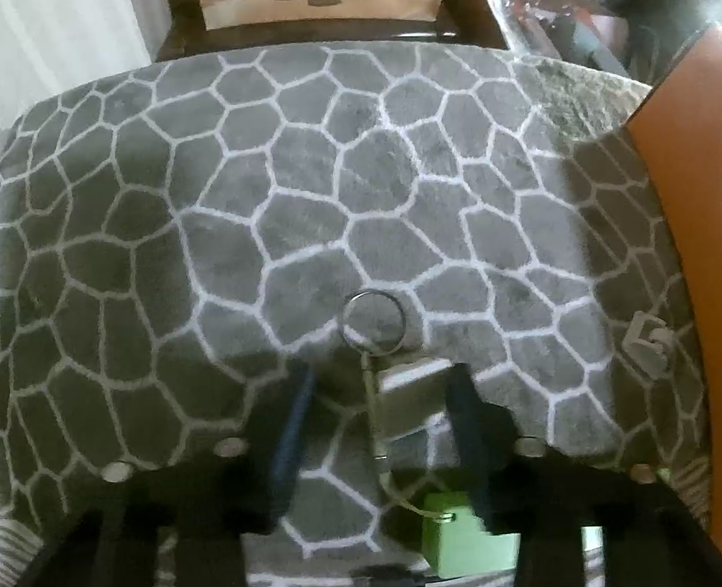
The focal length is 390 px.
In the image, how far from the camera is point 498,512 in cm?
6.7

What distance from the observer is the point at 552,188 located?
0.519 feet

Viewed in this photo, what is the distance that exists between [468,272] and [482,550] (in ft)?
0.32

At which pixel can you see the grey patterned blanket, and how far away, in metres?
(268, 197), 0.146 metres

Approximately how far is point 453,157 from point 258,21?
0.44 m

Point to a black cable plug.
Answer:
(385, 582)

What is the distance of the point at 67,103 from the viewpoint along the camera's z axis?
0.509ft

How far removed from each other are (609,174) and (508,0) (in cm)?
47.3

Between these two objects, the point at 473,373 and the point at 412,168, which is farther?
the point at 412,168

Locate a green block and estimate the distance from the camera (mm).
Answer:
(471, 538), 95 mm

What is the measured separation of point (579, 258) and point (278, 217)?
126mm

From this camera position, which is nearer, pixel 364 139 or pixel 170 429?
pixel 170 429

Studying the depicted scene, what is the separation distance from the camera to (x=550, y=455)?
0.246 feet

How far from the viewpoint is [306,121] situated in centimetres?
15.7

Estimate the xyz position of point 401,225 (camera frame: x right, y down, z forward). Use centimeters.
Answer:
(1.5, -2.6, 14.7)

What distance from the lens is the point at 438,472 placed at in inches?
4.78

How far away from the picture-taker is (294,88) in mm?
162

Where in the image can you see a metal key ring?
(372,320)

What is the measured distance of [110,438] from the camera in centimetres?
11.5

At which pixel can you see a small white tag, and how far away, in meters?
(411, 393), 0.120 meters

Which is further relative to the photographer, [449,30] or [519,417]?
[449,30]

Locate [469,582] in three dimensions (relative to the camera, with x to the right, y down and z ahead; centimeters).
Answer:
(3.7, 10.5, 10.9)
